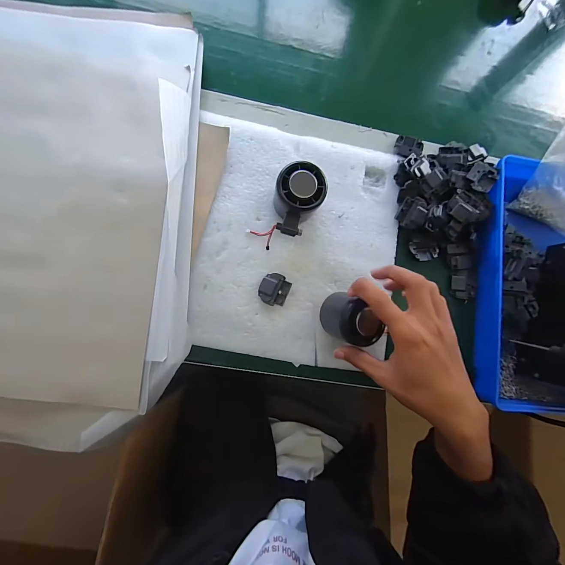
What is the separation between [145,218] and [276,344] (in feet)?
0.672

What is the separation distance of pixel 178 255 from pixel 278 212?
12.9 centimetres

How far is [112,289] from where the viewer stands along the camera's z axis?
1.029 ft

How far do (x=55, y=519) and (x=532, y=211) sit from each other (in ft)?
2.643

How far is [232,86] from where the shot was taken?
0.375 m

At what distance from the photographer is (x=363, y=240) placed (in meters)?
0.366

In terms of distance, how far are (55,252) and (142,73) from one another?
229 mm

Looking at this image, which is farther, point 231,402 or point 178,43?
point 231,402

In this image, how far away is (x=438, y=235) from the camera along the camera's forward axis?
0.376 meters

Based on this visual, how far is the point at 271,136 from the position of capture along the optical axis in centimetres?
36.2

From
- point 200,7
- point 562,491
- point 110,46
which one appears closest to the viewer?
point 110,46

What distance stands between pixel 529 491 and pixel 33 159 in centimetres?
60.1

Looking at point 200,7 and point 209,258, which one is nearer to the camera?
point 209,258

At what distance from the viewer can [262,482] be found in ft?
1.318

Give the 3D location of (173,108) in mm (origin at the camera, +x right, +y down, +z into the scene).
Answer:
(-118, -187, 309)

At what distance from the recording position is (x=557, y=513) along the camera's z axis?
0.871 meters

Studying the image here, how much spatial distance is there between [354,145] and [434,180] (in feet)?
0.362

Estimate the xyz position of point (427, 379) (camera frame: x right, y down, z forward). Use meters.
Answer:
(0.127, 0.085, 0.251)

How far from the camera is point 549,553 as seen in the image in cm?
26.0

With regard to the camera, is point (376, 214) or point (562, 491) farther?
point (562, 491)

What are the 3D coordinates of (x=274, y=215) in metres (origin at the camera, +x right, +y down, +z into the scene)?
(-0.010, -0.083, 0.354)

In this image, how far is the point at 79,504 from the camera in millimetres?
456

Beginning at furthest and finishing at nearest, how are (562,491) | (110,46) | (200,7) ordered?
1. (562,491)
2. (200,7)
3. (110,46)
